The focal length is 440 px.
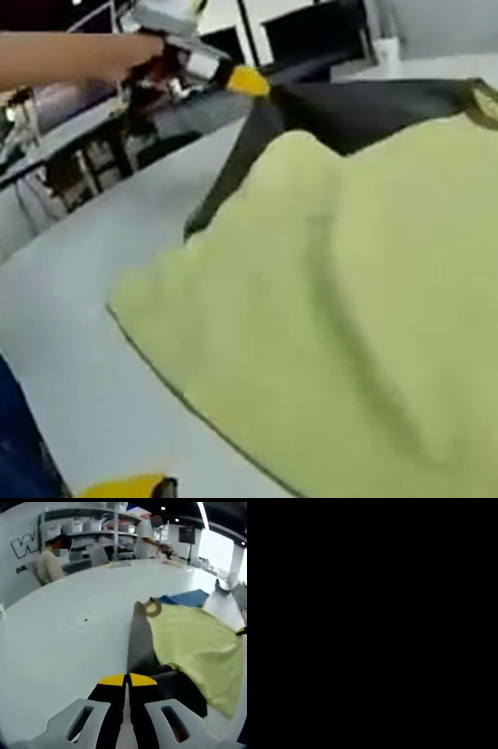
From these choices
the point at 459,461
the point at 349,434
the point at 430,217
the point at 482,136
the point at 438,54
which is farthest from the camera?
the point at 438,54

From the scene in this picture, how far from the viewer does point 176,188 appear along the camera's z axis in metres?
0.593

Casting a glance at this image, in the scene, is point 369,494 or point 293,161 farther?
point 293,161

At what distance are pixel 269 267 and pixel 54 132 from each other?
0.921 metres

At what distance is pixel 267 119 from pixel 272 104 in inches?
0.79

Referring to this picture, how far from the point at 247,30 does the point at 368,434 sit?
4924mm

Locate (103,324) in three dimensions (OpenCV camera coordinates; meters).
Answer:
(-0.113, 0.053, 0.320)

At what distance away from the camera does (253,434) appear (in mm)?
170

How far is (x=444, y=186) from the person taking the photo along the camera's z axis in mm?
302

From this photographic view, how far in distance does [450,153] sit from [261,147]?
0.189 m

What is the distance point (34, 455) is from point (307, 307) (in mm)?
176

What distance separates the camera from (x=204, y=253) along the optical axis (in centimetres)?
35.0

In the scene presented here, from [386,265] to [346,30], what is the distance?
2865 millimetres

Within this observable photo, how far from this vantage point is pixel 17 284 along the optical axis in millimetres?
531

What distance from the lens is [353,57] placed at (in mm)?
2680

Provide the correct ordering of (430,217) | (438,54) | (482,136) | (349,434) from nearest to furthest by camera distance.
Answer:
(349,434) < (430,217) < (482,136) < (438,54)

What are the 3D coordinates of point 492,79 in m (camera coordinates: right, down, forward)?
(0.395, -0.304, 0.634)

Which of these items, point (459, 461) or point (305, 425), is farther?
point (305, 425)

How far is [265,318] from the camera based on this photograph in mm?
239

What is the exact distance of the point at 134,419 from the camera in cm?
20.9

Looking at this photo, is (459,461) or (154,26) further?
(154,26)

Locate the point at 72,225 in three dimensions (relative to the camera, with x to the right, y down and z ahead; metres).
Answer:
(-0.289, -0.041, 0.673)

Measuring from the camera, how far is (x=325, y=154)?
0.412 meters
